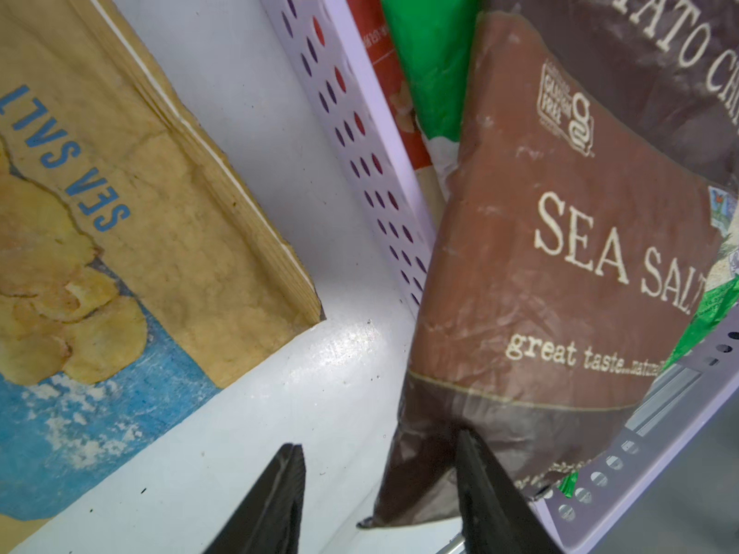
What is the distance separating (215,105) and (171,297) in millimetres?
81

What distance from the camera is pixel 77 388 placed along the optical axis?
12.0cm

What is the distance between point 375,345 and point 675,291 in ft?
0.468

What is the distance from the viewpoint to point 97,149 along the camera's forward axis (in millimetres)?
111

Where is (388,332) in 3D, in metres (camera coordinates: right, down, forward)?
(0.012, 0.033, 0.196)

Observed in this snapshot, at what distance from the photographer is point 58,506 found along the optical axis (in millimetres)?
128

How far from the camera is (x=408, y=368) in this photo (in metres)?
0.092

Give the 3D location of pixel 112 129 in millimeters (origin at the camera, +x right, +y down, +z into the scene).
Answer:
(-93, -50, 111)

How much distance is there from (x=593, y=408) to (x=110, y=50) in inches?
8.01

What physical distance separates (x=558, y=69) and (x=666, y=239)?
0.264 feet

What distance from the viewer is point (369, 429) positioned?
0.681 feet

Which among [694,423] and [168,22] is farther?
[694,423]

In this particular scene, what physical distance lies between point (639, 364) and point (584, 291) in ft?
0.168

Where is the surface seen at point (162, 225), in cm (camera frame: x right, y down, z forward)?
(-8.2, -1.9, 12.1)

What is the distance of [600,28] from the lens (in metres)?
0.102

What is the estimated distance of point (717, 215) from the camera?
5.86 inches

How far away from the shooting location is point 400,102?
119 millimetres

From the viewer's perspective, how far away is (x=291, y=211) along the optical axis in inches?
6.22

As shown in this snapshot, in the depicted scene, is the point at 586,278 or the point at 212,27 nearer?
the point at 586,278

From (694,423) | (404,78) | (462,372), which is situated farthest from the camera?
(694,423)

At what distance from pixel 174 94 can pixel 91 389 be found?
113mm

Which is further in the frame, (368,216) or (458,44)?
(368,216)

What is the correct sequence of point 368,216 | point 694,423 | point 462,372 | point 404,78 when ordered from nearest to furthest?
point 462,372 → point 404,78 → point 368,216 → point 694,423
